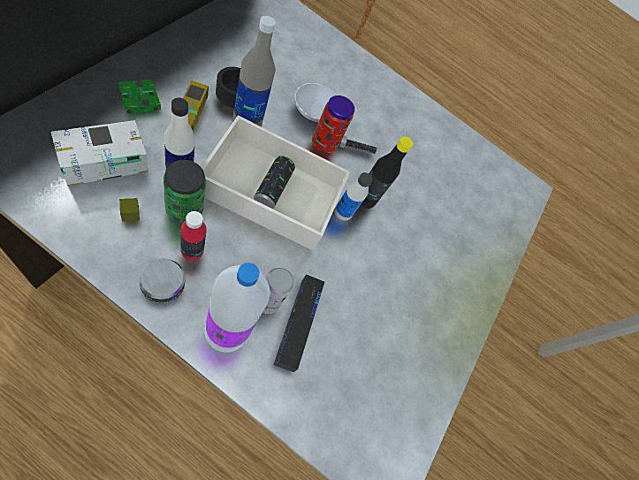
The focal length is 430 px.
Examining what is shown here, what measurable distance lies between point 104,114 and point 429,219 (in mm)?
842

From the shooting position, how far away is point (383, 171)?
0.967m

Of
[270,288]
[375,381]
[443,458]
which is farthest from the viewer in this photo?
[443,458]

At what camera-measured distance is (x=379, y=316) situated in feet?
3.171

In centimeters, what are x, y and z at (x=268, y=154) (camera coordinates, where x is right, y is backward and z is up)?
(-12.9, -107.5, 21.7)

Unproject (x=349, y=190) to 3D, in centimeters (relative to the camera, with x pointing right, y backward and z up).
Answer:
(6.8, -96.6, 11.3)

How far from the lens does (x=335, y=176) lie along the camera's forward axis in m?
1.053

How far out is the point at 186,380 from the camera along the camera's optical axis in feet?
4.997

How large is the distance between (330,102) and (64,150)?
1.921ft

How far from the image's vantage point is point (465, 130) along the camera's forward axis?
1337 mm

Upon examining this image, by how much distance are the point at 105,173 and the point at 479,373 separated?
65.78 inches

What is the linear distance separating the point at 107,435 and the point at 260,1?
147.5 cm

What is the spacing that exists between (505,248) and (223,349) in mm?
799

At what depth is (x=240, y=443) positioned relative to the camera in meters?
1.485

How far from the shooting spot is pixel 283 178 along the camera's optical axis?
0.995 meters

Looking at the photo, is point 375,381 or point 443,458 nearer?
point 375,381

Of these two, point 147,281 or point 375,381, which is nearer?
point 147,281

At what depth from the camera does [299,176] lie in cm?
107.2

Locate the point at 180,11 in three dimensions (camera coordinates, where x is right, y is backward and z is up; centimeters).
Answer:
(-39.3, -120.1, 64.7)

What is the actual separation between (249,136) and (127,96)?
300 millimetres

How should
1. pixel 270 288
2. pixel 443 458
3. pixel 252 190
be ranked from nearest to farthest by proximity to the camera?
pixel 270 288 < pixel 252 190 < pixel 443 458

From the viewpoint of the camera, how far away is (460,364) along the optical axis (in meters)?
0.971
